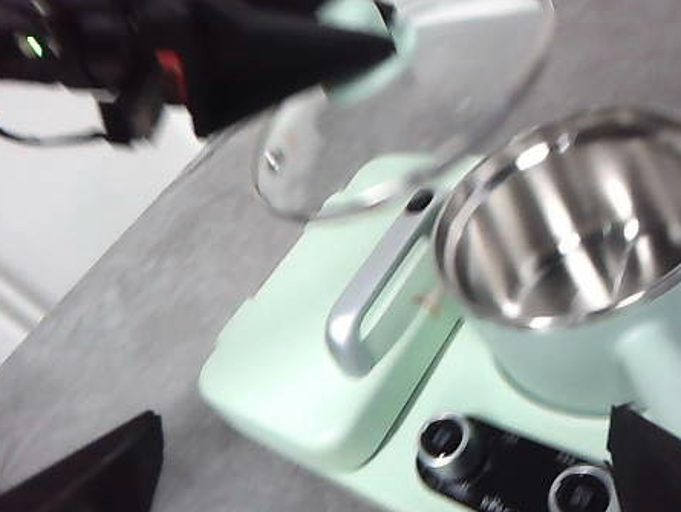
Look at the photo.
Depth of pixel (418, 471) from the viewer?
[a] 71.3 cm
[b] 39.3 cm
[b] 39.3 cm
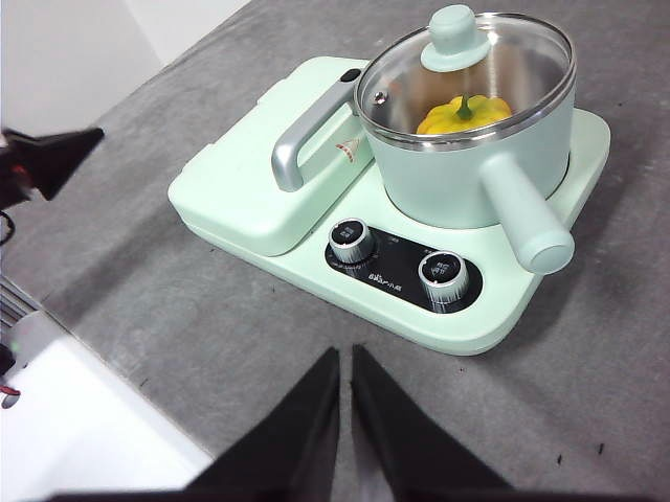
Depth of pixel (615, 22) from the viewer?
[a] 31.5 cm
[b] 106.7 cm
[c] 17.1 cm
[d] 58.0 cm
[d] 58.0 cm
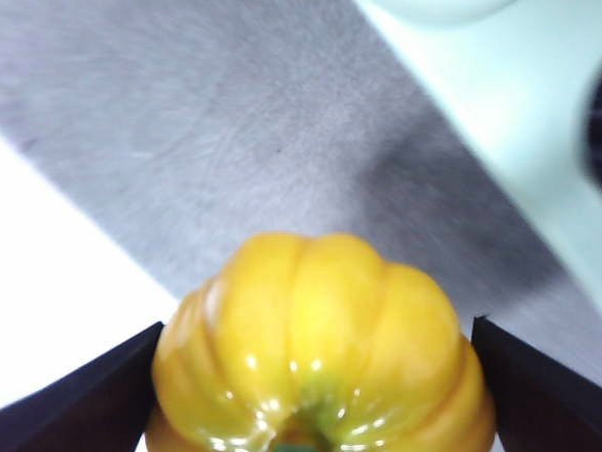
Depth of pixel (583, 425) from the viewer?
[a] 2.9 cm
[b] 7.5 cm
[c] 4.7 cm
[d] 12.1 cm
[b] 7.5 cm
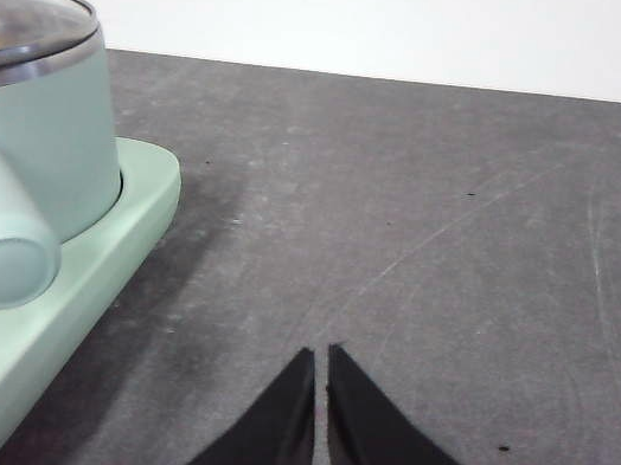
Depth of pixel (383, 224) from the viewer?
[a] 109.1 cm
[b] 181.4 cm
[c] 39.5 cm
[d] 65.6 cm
[c] 39.5 cm
